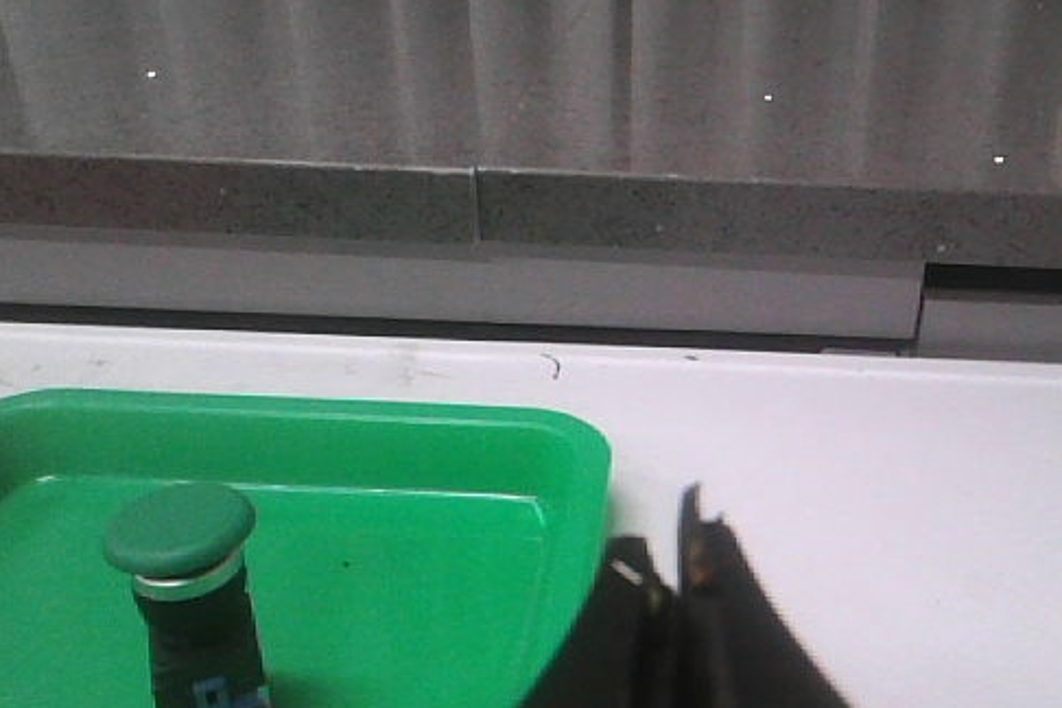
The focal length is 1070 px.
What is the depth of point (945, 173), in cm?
54.2
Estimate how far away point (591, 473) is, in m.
0.410
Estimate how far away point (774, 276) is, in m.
0.553
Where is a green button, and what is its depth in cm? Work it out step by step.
Position in the image: (182, 529)
Endpoints: (108, 531), (250, 531)
Span in pixels = 250 − 108 = 142 px
True span ≈ 3.7 cm
Distance = focal length × true span ÷ span in pixels = 1070 × 3.7 ÷ 142 = 27.9 cm
